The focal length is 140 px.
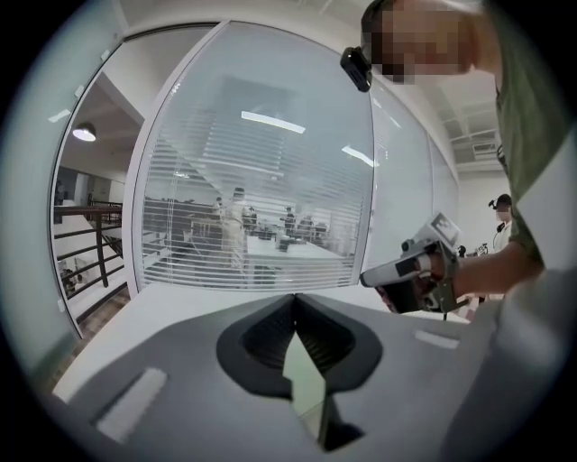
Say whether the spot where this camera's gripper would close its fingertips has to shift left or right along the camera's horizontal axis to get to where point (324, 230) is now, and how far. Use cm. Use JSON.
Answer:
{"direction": "right", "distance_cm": 14.6}

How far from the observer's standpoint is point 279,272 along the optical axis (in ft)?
1.799

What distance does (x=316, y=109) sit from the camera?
1.697 ft

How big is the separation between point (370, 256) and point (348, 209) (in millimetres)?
297

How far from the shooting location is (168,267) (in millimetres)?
405

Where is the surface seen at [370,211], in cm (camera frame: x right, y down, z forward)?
(42.2, -9.3, 65.0)

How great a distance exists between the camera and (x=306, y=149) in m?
0.527

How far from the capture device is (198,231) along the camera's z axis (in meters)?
0.438

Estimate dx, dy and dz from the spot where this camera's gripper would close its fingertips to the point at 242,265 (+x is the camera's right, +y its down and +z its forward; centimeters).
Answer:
(-19.0, 8.9, 39.1)

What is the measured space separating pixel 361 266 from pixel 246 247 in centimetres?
58.9

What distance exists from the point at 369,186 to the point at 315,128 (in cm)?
40.0

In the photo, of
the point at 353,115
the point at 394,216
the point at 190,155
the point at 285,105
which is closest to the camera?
the point at 190,155

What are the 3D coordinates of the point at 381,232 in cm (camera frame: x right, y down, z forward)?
(53.3, 1.8, 69.9)

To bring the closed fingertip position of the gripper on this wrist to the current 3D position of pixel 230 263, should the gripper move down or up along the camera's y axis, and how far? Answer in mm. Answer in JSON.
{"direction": "down", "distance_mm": 80}

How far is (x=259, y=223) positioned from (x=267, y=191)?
0.125 m

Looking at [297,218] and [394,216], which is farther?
[394,216]

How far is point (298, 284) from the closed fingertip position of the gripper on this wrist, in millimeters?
511

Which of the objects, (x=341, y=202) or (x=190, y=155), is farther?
(x=341, y=202)

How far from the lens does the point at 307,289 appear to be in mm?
599

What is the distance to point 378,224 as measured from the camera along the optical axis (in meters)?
0.680

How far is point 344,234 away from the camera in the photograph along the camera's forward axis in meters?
0.633

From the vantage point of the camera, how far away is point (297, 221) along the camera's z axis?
556 mm

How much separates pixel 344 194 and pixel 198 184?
2.023 feet

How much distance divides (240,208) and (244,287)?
310mm

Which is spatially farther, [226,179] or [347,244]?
[347,244]

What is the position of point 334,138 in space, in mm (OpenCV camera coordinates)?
(211, -433, 559)

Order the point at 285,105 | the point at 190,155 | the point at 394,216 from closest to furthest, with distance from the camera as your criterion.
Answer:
the point at 190,155
the point at 285,105
the point at 394,216
